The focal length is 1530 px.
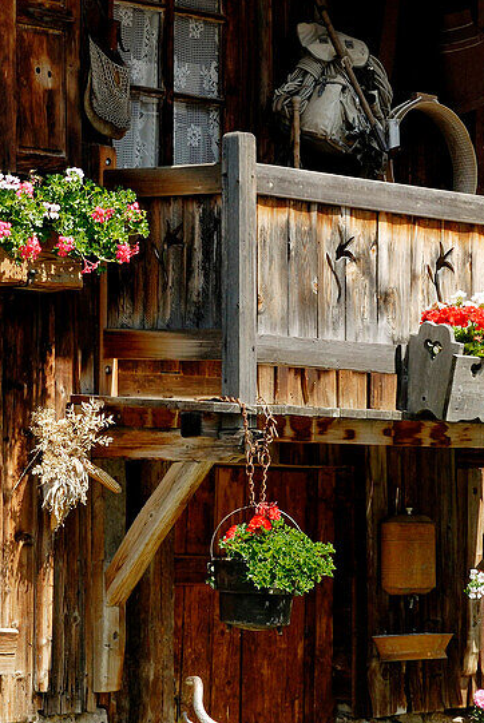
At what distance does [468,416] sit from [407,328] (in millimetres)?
529

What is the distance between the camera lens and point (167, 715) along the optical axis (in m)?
8.19

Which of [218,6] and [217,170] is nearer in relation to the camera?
[217,170]

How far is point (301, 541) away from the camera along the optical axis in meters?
6.87

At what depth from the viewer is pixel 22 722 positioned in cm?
751

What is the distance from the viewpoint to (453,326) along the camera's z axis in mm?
7563

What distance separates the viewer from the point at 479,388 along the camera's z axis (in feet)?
25.0

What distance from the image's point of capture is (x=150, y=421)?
791 centimetres

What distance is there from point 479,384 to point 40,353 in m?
2.18

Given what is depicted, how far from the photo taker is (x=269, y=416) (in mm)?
6930

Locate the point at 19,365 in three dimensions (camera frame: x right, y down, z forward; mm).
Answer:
(-1109, 19, 7599)

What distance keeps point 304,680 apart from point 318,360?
278 cm

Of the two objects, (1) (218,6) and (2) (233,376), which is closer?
(2) (233,376)

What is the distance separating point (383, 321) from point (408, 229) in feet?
1.63

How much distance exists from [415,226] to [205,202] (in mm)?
1140

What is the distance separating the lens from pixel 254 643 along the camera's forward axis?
899cm

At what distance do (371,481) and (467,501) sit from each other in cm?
81

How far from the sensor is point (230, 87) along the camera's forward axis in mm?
8756

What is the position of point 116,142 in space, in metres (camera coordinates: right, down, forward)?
(-0.67, -1.17, 8.30)

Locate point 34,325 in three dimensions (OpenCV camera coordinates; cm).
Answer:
(-104, -18, 766)
